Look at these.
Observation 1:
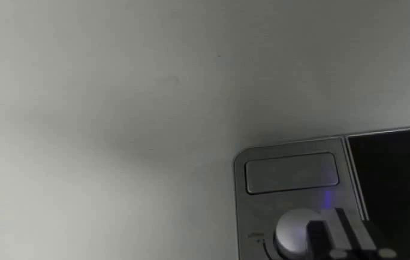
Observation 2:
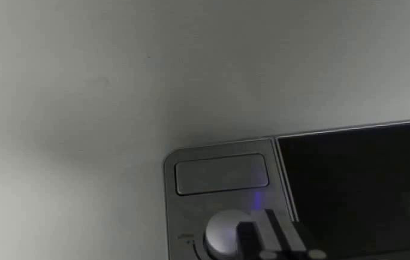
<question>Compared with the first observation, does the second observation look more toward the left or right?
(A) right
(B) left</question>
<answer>A</answer>
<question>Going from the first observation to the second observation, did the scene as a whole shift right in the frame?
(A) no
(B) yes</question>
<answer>A</answer>
